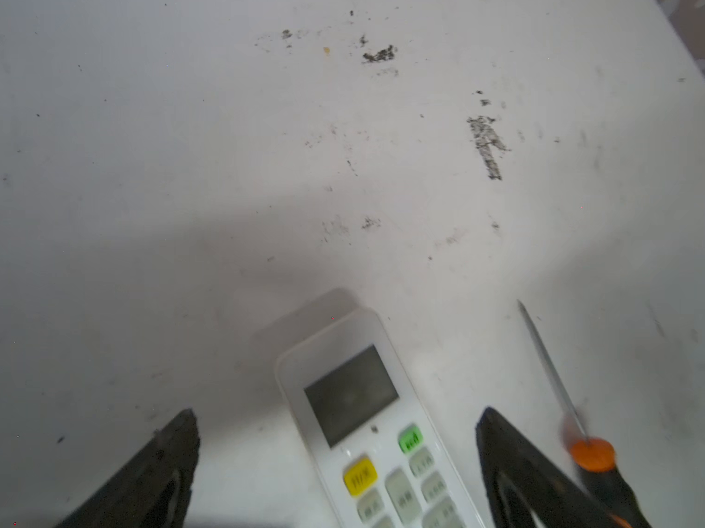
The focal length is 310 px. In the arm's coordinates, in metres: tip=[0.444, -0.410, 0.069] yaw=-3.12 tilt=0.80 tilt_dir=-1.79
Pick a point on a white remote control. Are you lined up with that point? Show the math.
White remote control: at (374, 431)
Going straight down, the gripper lands at: (309, 403)
Gap right in the image ≈ 0.029 m
Gap up in the image ≈ -0.012 m
Image right, in the arm's axes = (cos(yaw), sin(yaw)) = (cos(-3.12), sin(-3.12)) = (-1.000, -0.022)
Image up, in the arm's axes = (-sin(yaw), cos(yaw)) = (0.022, -1.000)
Move = gap right × image right + gap up × image up = 0.029 × (-1.000, -0.022) + (-0.012) × (0.022, -1.000) = (-0.029, 0.011) m
New position = tip + move = (0.444, -0.410) + (-0.029, 0.011) = (0.415, -0.399) m
Length of the move = √((-0.029)² + 0.011²) = 0.031 m
Lined up (within 0.02 m)? 0.031 ≥ 0.02, so no
